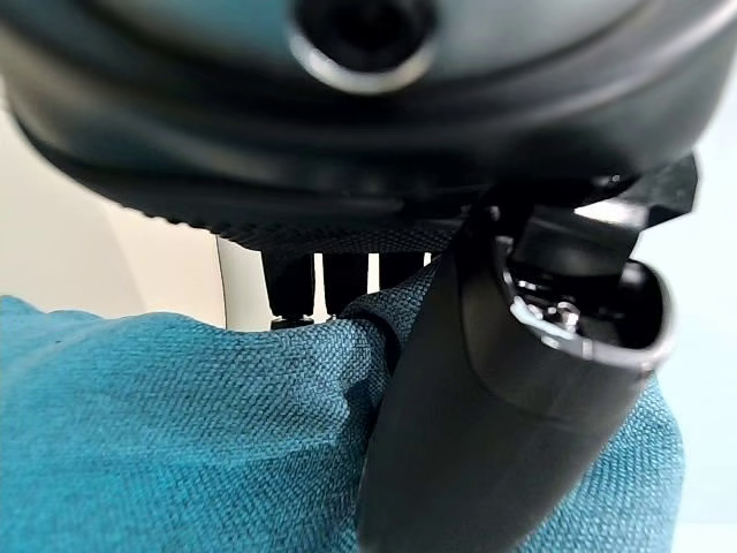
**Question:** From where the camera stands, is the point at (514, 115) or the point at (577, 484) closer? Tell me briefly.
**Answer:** The point at (514, 115) is closer.

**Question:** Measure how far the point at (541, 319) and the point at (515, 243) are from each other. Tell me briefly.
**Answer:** Around 0.6 inches, point to point.

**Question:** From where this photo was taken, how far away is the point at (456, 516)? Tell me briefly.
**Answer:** 3.2 inches.

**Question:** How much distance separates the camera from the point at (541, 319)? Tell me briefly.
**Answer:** About 2.4 inches.

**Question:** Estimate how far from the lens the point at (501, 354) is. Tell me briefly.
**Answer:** Looks like 2.5 inches.

